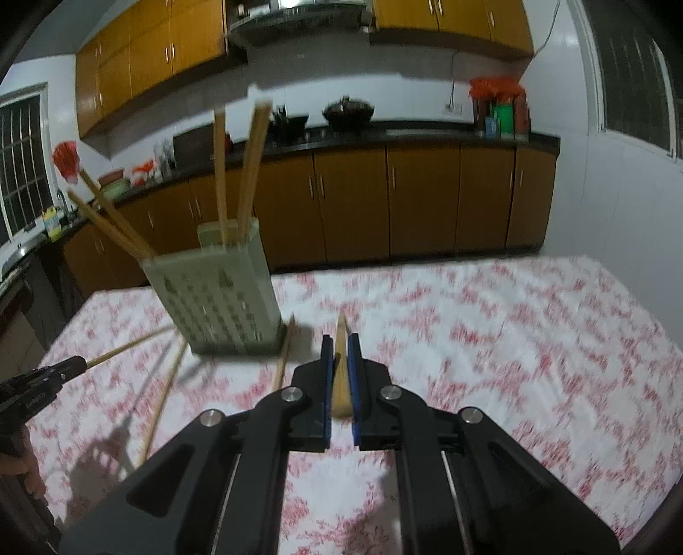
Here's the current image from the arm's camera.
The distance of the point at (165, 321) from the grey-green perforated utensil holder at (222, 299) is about 0.208 m.
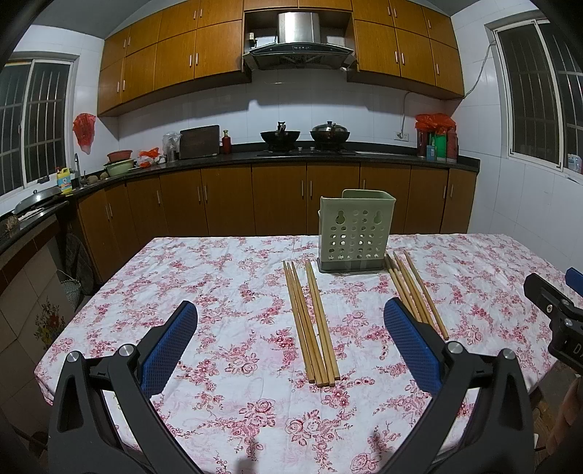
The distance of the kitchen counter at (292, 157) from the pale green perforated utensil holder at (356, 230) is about 1.203 m.
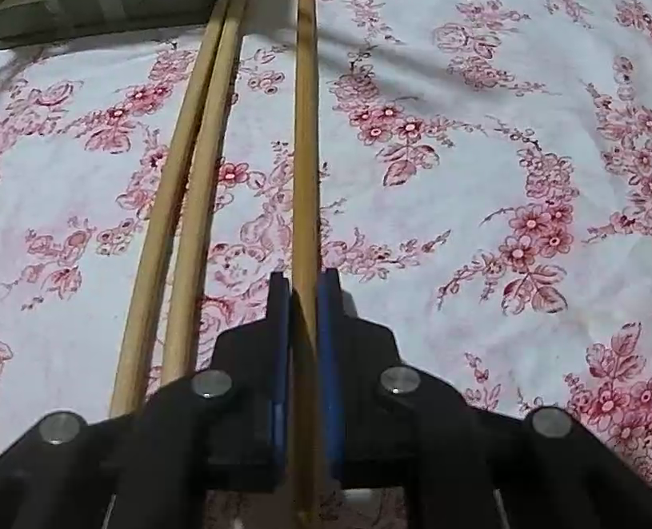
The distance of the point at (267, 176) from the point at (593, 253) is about 0.107 m.
